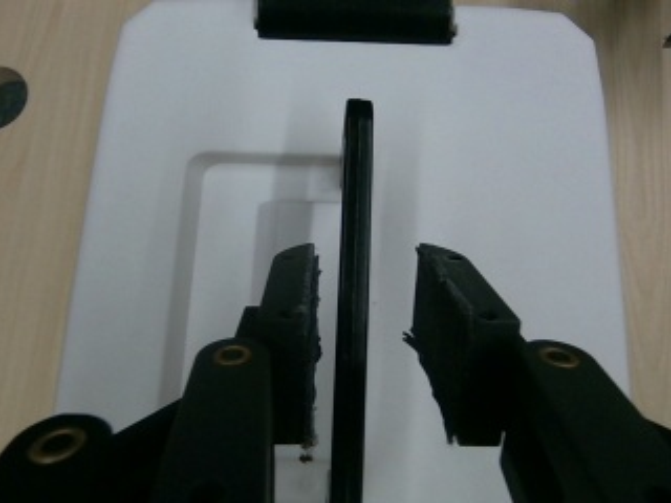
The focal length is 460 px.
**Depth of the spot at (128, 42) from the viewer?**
161 millimeters

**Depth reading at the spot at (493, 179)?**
152 millimeters

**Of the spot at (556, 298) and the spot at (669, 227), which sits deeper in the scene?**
The spot at (669, 227)

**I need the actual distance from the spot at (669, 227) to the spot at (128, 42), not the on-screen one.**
326 millimeters

